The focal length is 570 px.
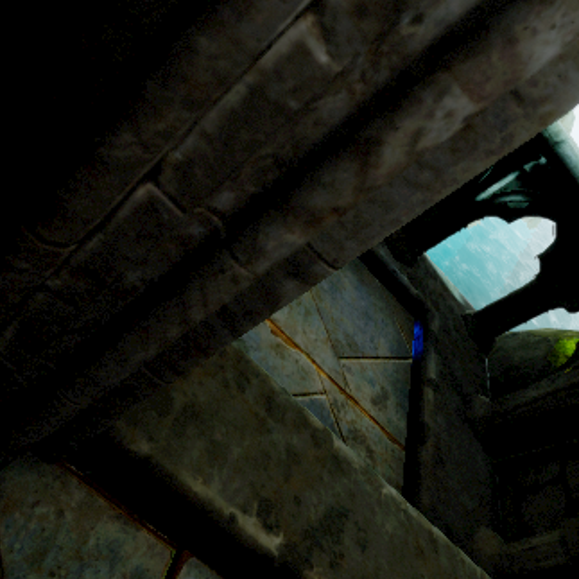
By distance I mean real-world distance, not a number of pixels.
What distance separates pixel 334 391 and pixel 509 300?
194 centimetres

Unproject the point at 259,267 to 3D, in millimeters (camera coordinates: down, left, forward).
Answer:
(-30, 42, 787)

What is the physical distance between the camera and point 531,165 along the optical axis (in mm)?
3568

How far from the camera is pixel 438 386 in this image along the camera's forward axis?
348 cm

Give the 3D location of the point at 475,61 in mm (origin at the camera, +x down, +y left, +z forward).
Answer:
(-230, -189, 581)

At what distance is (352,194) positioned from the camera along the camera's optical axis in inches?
27.3

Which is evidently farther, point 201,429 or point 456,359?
point 456,359

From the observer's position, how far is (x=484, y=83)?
23.3 inches

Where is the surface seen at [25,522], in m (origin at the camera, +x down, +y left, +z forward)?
(0.56, 0.63, 1.38)

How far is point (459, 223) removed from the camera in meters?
3.93

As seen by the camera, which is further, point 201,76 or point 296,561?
point 296,561

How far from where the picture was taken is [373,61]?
2.07 ft

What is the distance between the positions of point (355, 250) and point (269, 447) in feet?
3.80

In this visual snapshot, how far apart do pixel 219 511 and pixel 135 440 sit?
33 centimetres

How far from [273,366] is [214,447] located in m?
0.91

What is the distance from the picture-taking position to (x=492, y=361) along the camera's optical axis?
4.52m

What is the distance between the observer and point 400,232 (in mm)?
4046

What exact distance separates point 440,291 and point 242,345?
2230 millimetres

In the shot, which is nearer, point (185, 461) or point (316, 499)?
point (185, 461)

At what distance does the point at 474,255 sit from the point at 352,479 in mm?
34861

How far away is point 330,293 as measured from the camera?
11.0ft

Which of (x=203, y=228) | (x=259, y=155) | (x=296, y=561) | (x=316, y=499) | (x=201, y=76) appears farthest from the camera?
(x=316, y=499)

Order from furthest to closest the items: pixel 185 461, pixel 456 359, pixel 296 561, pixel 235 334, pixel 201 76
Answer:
pixel 456 359
pixel 296 561
pixel 185 461
pixel 235 334
pixel 201 76
